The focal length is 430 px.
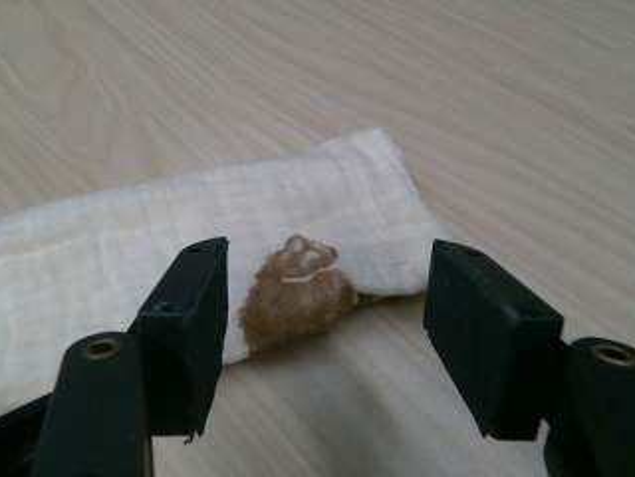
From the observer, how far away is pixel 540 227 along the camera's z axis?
175 millimetres

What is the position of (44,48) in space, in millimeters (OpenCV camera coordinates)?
(-149, -104, 223)

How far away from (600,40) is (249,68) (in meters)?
0.20

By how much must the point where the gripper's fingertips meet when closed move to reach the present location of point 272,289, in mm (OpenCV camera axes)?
(-15, 10, 27)

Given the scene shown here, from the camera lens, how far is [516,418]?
75mm

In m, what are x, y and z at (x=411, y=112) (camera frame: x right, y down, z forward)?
(0.044, -0.060, 0.209)

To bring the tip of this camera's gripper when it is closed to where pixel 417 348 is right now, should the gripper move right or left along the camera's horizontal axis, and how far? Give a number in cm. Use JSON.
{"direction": "right", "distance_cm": 3.2}

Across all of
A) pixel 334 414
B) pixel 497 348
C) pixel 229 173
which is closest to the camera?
pixel 497 348

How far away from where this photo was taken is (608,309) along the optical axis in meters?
0.16

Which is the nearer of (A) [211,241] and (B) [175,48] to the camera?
(A) [211,241]

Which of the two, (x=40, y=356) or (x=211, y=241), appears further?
(x=40, y=356)

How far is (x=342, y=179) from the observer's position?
176mm

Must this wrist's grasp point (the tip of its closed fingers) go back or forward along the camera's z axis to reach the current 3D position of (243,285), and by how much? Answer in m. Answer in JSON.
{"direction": "forward", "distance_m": 0.033}

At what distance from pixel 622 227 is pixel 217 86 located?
0.19 m

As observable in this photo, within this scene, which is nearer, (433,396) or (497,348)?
(497,348)

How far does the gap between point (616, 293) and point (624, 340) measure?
0.02 metres

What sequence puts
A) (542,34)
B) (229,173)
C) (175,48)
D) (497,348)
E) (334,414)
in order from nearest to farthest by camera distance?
(497,348) → (334,414) → (229,173) → (175,48) → (542,34)

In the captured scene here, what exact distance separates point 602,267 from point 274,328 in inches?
4.87

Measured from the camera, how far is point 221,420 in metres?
0.13

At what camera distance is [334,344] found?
143 millimetres

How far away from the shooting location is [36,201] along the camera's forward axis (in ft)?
0.55

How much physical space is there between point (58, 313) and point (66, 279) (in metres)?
0.01

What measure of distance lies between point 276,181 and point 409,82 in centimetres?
9.7

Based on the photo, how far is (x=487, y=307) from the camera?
77mm

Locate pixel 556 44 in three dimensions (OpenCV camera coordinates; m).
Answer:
(0.132, -0.107, 0.248)

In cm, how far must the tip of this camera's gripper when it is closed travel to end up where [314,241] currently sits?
4.4

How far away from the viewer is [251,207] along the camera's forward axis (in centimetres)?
16.7
